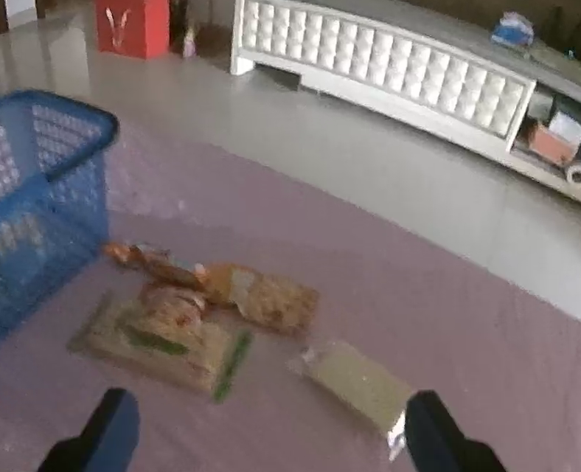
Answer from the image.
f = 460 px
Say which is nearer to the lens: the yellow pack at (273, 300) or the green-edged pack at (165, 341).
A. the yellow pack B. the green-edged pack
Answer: B
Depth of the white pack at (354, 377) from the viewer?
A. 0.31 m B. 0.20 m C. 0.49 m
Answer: A
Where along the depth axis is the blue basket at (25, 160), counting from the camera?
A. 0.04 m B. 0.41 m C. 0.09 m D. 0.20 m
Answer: B
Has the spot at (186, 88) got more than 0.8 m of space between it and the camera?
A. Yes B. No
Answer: A
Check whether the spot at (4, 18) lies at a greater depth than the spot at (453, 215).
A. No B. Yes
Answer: B
